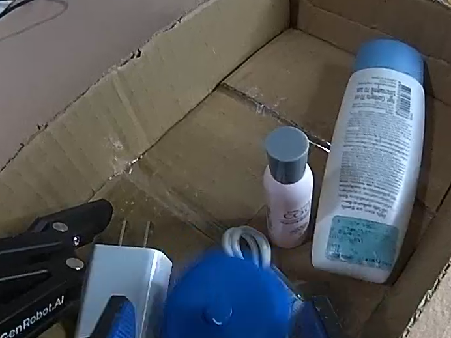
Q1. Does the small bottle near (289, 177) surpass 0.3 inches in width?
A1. yes

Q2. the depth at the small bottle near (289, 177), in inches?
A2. 5.7 inches

